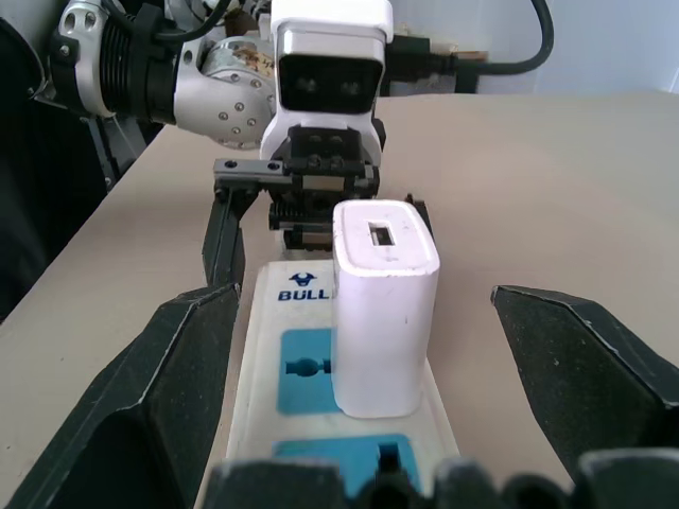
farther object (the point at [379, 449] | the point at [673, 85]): The point at [673, 85]
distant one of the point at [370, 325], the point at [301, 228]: The point at [301, 228]
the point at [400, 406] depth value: 4.7 inches
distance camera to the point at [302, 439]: 4.6 inches
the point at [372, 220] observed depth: 4.9 inches
